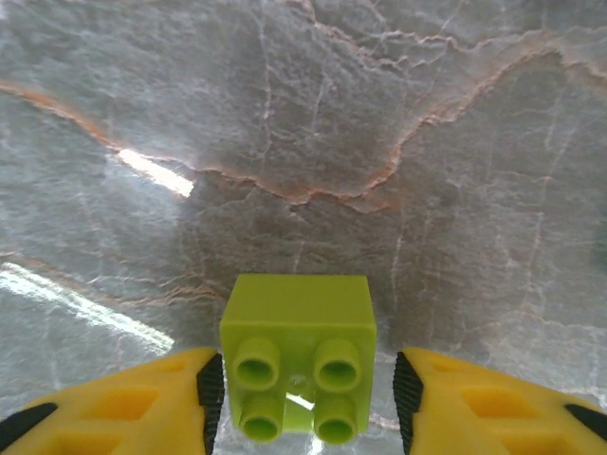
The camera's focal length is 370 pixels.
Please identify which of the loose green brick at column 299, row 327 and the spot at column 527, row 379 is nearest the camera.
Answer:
the loose green brick at column 299, row 327
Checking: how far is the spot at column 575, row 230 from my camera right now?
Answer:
about 3.3 inches
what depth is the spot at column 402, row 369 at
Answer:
about 3.4 inches
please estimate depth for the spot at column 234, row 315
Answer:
about 3.0 inches
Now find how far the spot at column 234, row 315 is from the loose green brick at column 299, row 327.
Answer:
about 0.5 inches
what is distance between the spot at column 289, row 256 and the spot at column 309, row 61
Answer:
about 1.7 inches
